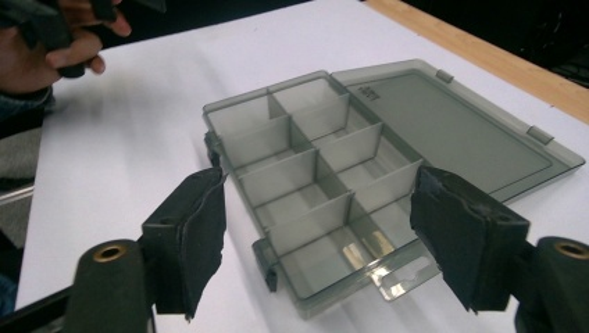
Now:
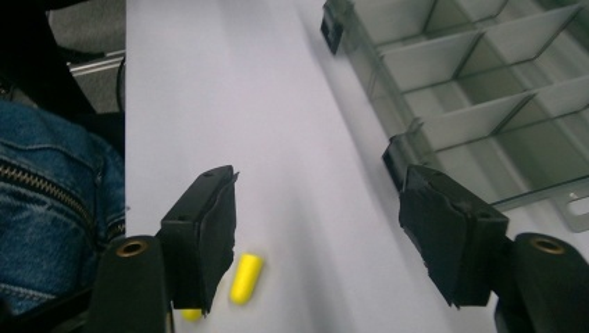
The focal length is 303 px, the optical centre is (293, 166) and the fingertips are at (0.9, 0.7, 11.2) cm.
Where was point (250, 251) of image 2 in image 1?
out of view
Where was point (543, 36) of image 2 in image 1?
[362, 148]
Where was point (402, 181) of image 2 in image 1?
[268, 279]
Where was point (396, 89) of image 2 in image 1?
[251, 205]
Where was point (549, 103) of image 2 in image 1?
[363, 201]
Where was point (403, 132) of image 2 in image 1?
[261, 239]
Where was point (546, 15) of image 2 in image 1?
[361, 132]
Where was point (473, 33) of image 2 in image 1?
[310, 151]
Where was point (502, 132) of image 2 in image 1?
[349, 223]
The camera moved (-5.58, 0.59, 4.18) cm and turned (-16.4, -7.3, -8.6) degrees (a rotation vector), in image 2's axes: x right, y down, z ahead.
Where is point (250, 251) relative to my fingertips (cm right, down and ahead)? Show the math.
In image 1: out of view, so can't triangulate
Depth ~ 16.7 cm
Right of the camera = (x - centre x) * depth / focal length = (250 - 293) * 16.7 / 303 = -2.4 cm
Down from the camera = (y - centre y) * depth / focal length = (251 - 166) * 16.7 / 303 = 4.7 cm
Offset = (right, down, depth) - fingertips = (-2.4, 4.7, 16.7) - (0.9, 0.7, 11.2) = (-3.3, 4.0, 5.5) cm
Is that point where the fingertips would close? no
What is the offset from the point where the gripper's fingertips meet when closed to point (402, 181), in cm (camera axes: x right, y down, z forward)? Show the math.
In image 1: (268, 279)
Lens distortion: small
Without the rotation = (268, 279) rotated by (16.4, 7.3, 8.6) degrees = (298, 186)
Shift in x = 298 - 402 = -104 px
Pixels from centre = 298 - 293 = 5 px
Depth = (focal length * move right - pixels from centre * move ahead) / shift = (303 * (-5.58) - 5 * 4.18) / (-104) = (-1690.74 - 20.9) / (-104) = -1711.64 / (-104) = 16.5 cm
Right of the camera = (x - centre x) * depth / focal length = (402 - 293) * 16.5 / 303 = 5.9 cm
Down from the camera = (y - centre y) * depth / focal length = (181 - 166) * 16.5 / 303 = 0.8 cm
Offset = (right, down, depth) - fingertips = (5.9, 0.8, 16.5) - (0.9, 0.7, 11.2) = (5.0, 0.1, 5.3) cm
Is that point where the fingertips would close? no
